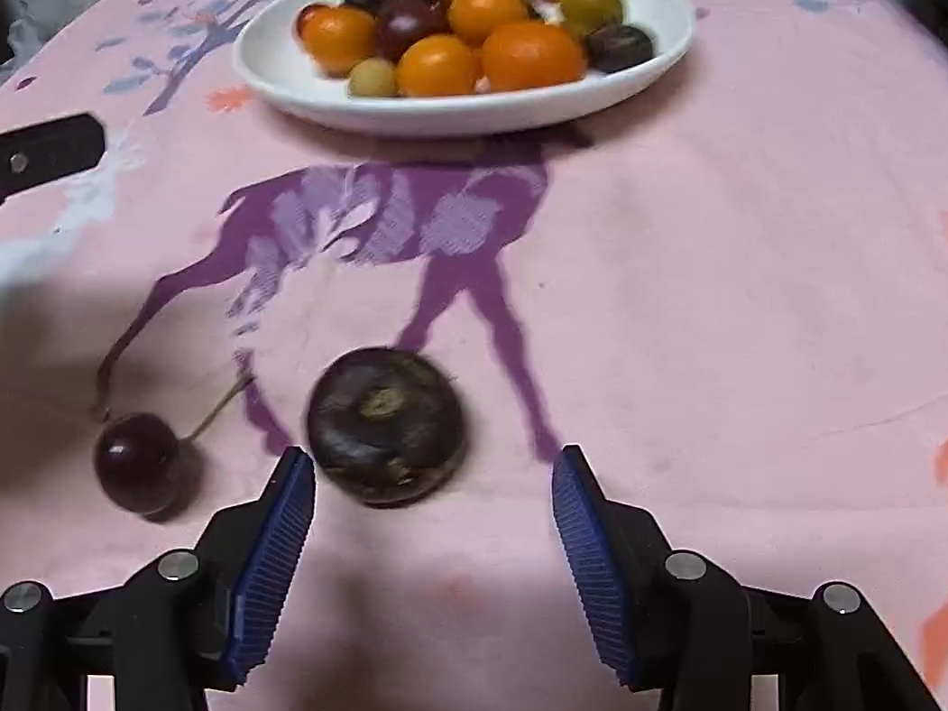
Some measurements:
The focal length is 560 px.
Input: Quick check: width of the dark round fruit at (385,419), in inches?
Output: Something like 1.7 inches.
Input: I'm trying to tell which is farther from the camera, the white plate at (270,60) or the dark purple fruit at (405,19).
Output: The white plate is the farther one.
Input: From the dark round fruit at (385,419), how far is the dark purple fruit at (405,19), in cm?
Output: It's about 20.2 centimeters.
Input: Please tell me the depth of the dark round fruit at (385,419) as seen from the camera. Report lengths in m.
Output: The dark round fruit at (385,419) sits about 0.137 meters away.
